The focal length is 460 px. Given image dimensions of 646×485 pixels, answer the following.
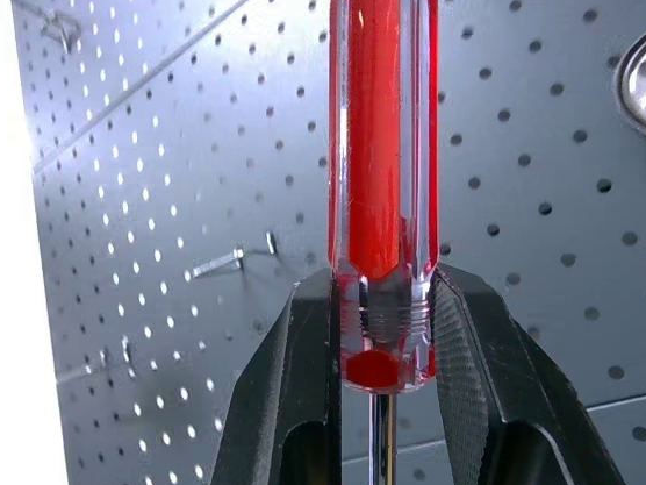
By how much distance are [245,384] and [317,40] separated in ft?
0.862

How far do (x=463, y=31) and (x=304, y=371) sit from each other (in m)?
0.239

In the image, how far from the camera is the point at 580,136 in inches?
8.45

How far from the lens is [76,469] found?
1.258 ft

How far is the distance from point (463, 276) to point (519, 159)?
16.1 centimetres

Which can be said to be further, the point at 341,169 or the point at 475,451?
the point at 341,169

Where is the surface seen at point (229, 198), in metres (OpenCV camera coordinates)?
(-0.062, -0.030, 0.308)

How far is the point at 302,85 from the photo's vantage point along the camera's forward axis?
0.287m

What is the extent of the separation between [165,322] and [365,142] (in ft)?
0.910

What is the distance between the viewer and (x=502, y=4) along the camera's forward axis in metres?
0.236

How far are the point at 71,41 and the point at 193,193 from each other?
23.8 centimetres

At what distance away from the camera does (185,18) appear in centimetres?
35.0

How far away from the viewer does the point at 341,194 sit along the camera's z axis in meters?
0.099

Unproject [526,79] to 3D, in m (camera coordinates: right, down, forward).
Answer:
(0.104, -0.083, 0.227)

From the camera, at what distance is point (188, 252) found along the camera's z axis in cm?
32.3

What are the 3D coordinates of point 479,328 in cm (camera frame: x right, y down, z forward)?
(2.5, 1.4, 7.1)

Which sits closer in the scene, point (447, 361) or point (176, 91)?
point (447, 361)

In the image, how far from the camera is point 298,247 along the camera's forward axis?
27.6 centimetres

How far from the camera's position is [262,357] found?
72 millimetres

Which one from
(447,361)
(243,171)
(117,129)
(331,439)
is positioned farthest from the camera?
(117,129)

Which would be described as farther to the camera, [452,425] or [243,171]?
[243,171]

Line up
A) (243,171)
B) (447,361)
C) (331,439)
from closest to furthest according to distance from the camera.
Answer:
1. (331,439)
2. (447,361)
3. (243,171)
